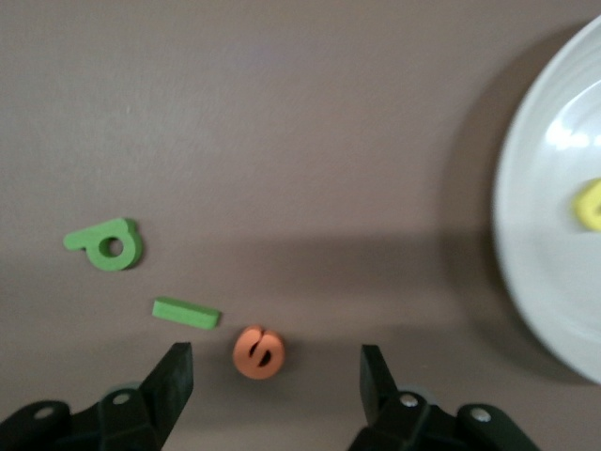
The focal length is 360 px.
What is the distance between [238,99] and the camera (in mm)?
182

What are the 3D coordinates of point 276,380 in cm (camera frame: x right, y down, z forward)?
(-1.4, 8.3, 19.6)

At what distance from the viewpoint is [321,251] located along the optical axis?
0.625 ft

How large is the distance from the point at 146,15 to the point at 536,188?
0.699 ft

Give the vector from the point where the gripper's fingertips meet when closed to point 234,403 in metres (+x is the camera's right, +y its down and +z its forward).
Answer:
(-0.026, 0.036, 0.033)

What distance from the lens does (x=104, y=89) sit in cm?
17.8

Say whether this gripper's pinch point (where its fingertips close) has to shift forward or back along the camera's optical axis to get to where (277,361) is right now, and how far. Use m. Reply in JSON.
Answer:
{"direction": "forward", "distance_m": 0.024}

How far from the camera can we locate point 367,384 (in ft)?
0.442

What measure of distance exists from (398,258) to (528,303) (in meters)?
0.066

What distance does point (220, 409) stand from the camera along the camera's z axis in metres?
0.196

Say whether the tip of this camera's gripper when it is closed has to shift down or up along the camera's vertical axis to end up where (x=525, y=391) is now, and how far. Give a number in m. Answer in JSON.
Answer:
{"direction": "down", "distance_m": 0.033}

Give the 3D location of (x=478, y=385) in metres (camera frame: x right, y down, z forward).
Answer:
(0.098, 0.088, 0.201)

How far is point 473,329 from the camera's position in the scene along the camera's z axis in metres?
0.197

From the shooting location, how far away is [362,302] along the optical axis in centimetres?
19.4

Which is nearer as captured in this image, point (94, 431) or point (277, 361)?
point (94, 431)

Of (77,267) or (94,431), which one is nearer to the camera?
(94,431)

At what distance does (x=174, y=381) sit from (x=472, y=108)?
0.614ft

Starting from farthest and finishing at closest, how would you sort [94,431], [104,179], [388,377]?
[104,179] > [388,377] > [94,431]

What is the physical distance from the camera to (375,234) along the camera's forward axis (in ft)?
0.625

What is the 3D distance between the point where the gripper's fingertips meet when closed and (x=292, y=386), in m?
0.043

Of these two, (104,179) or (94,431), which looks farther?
(104,179)

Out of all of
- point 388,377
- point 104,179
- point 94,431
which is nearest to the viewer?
point 94,431

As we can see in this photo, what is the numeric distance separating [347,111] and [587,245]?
144 millimetres

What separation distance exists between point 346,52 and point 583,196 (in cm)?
14.1

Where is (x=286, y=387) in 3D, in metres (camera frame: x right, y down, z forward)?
(-0.009, 0.087, 0.197)

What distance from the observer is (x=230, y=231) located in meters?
0.188

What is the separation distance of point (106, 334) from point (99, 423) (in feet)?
0.325
